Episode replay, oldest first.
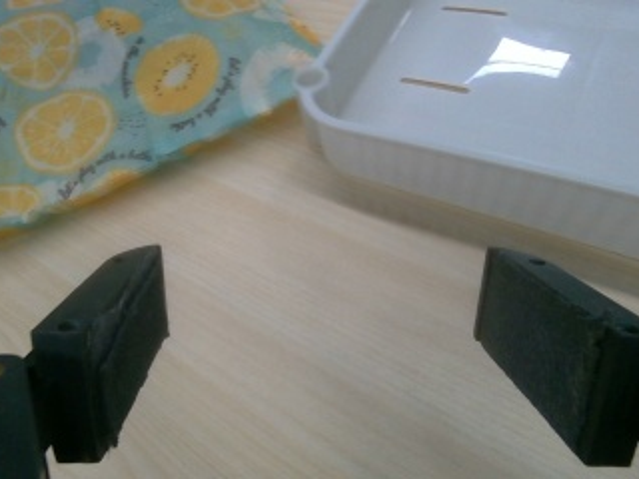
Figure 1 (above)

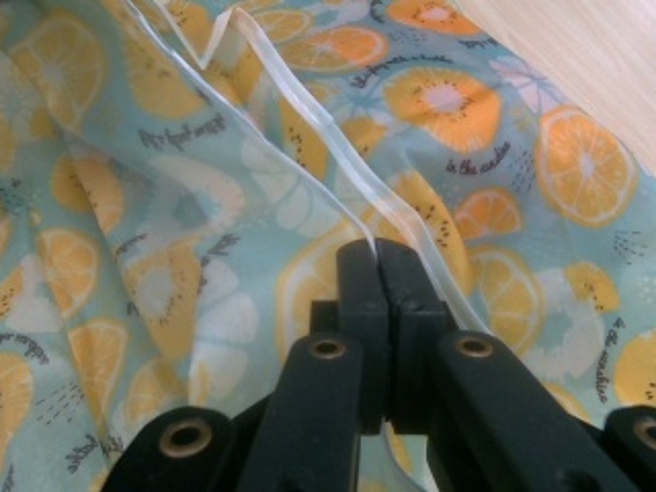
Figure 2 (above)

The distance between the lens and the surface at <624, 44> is 29.4 centimeters.
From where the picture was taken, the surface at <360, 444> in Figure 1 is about 15.1 centimeters away.
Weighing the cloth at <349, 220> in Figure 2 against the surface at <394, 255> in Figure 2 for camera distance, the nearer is the surface at <394, 255> in Figure 2.
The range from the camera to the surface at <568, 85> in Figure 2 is 27.4 centimeters.
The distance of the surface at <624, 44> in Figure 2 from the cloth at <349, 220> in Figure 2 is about 29.1 centimeters.
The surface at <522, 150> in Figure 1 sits 20.4 centimeters from the camera.
